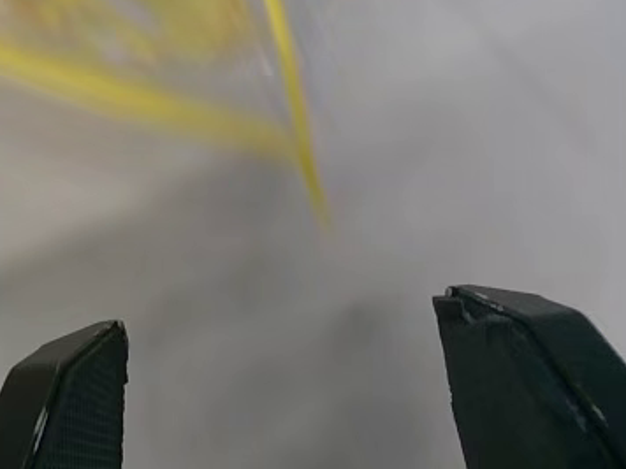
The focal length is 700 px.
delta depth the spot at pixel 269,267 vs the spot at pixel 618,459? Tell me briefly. Roughly 66 mm.
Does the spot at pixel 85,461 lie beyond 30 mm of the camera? Yes.
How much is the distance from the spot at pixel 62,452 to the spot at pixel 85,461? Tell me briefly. 7 mm or so.
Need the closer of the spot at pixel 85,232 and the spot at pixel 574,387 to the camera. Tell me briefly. The spot at pixel 574,387.
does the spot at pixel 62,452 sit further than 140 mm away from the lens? No.
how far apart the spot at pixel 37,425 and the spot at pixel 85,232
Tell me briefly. About 67 mm, straight-line.
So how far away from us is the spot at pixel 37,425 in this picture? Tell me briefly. Depth: 65 mm.
